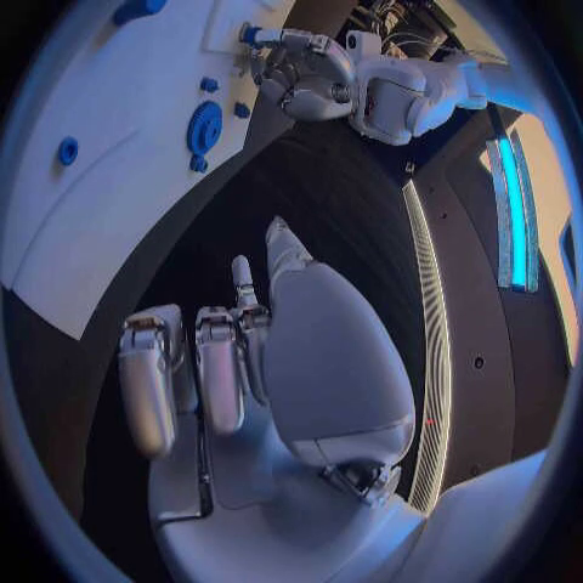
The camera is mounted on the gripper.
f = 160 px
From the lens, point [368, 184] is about 148.4 cm away.
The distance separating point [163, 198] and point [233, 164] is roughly 23.1 cm.
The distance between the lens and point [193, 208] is 28.1 cm.
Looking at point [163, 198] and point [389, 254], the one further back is point [389, 254].
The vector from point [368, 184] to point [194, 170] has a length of 181.3 cm.
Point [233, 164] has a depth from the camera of 34.3 cm.
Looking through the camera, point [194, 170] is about 19.2 cm away.
